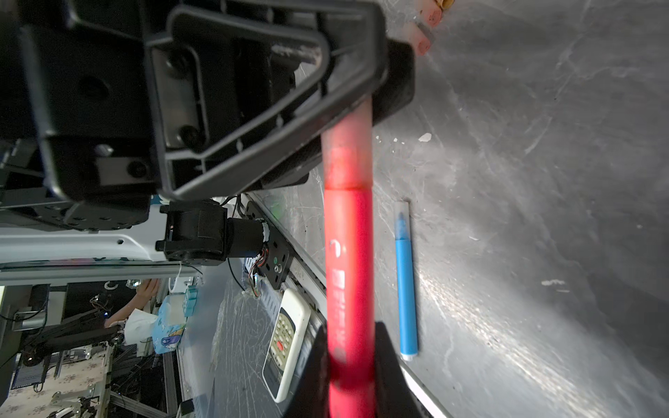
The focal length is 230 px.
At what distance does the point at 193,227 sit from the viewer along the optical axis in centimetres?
32.3

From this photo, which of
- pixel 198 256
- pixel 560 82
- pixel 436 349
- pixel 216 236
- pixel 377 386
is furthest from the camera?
pixel 216 236

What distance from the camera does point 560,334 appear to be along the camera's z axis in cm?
14.9

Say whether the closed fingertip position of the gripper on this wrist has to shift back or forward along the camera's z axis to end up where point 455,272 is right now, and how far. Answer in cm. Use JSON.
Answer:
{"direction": "forward", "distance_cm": 10.4}

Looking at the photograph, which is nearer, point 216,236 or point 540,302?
point 540,302

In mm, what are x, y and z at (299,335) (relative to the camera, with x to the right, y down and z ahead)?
(-65, 163, 303)

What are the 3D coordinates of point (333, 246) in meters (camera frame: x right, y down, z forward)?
(-0.005, 0.012, 0.068)

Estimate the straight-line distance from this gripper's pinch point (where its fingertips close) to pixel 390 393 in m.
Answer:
0.04

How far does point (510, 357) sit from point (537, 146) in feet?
0.47

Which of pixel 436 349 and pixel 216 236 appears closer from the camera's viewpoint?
pixel 436 349

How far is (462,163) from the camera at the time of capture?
8.10 inches

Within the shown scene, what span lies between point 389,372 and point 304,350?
11.67 inches

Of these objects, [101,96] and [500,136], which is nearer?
[101,96]

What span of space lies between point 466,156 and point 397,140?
0.08 m

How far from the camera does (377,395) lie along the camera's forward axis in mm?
61

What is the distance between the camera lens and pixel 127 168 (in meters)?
0.08

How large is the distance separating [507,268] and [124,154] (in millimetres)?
225

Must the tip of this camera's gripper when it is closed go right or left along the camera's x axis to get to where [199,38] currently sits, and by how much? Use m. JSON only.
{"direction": "left", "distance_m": 0.047}

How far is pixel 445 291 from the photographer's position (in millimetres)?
202

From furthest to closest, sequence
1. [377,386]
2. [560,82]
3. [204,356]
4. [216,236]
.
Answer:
[204,356] > [216,236] > [560,82] > [377,386]

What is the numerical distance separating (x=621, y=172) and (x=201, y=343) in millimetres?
792

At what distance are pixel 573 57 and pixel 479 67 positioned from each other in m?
0.06

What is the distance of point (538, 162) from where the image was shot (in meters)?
0.17

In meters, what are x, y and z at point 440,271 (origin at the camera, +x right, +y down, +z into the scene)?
(0.080, 0.058, 0.207)

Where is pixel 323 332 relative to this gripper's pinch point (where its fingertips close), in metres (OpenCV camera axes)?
(-0.007, -0.011, -0.018)

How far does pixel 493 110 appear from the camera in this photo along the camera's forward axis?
194mm

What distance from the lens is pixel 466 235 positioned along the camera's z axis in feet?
0.64
